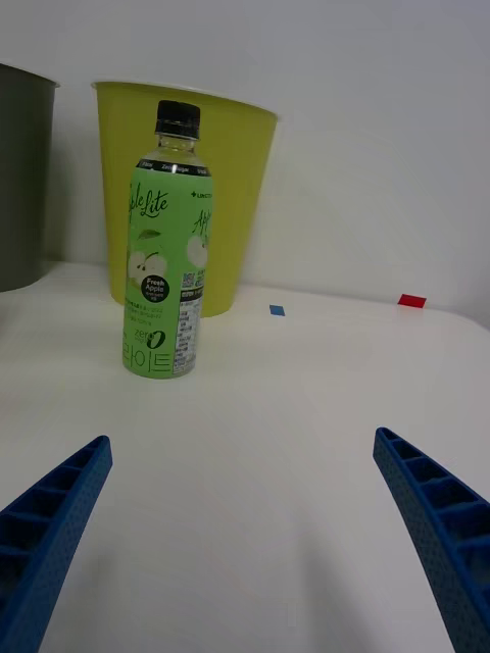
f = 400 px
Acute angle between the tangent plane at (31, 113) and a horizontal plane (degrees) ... 81
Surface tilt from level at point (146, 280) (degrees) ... 88
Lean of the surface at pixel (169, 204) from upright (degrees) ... 1
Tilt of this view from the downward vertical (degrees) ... 68
